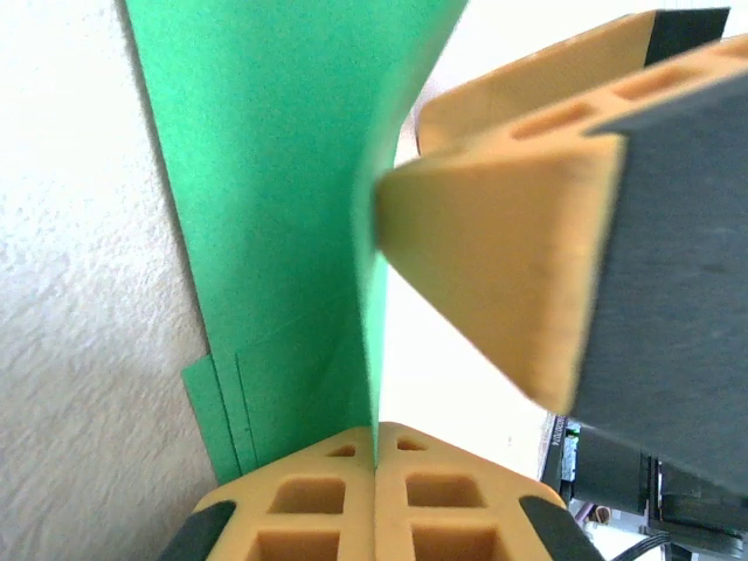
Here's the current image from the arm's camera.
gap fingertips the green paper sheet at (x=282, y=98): 6.8 cm
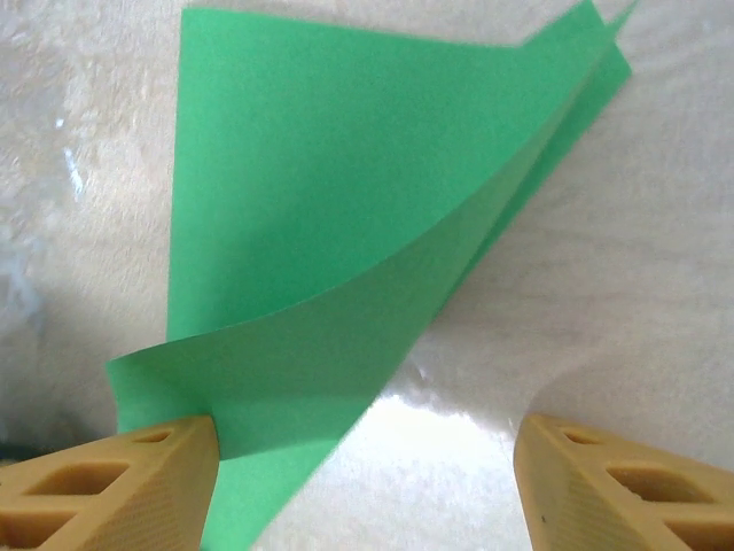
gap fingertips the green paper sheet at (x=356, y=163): 5.5 cm
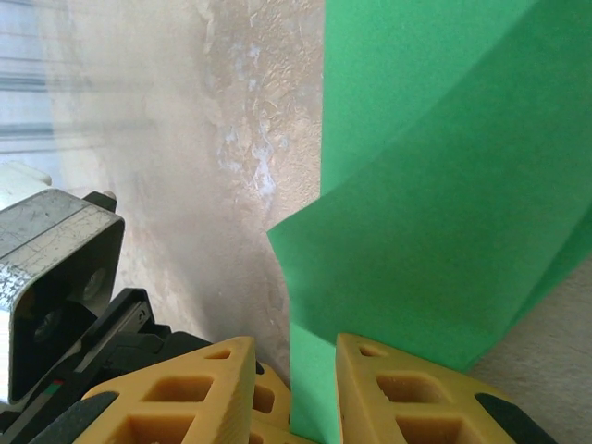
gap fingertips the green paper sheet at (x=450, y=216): 5.3 cm
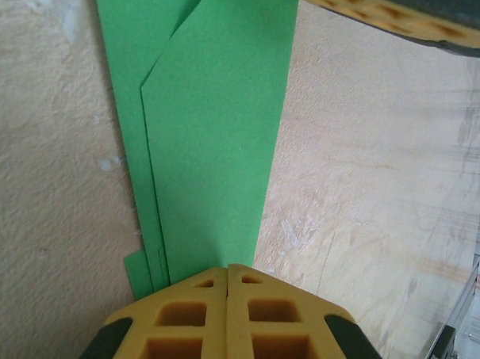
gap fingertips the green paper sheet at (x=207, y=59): 6.4 cm
